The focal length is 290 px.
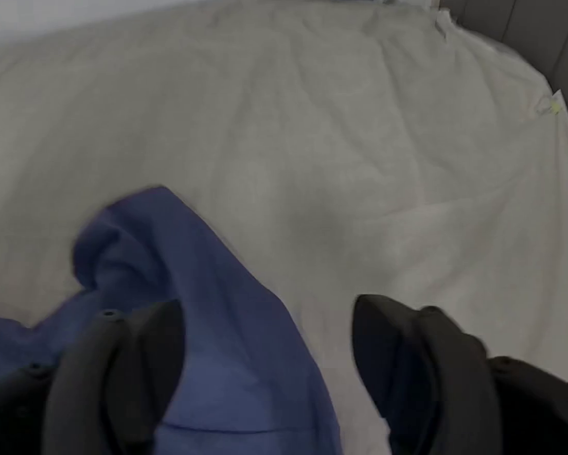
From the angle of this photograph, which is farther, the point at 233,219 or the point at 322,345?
the point at 233,219

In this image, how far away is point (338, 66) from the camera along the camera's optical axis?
357 millimetres

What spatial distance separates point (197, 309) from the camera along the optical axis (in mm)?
180

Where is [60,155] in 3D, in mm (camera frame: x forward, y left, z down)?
(268, 261, -72)

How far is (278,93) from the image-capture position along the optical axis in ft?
1.053

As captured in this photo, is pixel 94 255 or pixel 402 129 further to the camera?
pixel 402 129

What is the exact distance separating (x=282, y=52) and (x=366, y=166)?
0.250 metres

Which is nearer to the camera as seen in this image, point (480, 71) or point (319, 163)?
point (319, 163)

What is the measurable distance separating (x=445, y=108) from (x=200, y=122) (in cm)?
29.6

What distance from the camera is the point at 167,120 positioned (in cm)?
29.7

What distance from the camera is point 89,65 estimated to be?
0.391 m

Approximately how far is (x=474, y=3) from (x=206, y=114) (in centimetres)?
66.5

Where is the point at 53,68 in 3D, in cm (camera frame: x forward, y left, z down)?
(39.7, 46.2, -29.1)

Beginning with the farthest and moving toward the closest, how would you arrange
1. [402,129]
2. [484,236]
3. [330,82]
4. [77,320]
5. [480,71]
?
1. [480,71]
2. [330,82]
3. [402,129]
4. [484,236]
5. [77,320]

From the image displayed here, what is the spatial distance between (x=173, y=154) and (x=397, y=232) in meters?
0.220

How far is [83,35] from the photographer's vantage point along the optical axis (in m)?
0.509

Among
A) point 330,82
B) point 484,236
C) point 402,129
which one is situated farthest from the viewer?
point 330,82

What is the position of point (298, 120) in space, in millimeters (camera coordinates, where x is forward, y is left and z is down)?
(295, -16, -113)

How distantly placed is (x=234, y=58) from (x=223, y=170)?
225 mm

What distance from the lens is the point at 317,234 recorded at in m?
0.227

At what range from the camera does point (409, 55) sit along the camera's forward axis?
385mm

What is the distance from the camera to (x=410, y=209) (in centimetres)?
23.5

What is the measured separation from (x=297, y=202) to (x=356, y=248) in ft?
0.202
